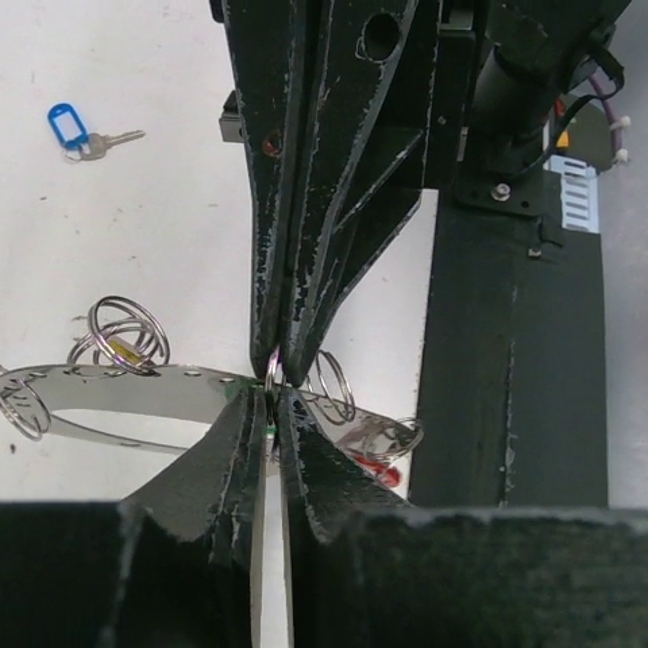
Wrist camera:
Taken left-right from the claw, the blue tag is located 16.5 cm to the left.
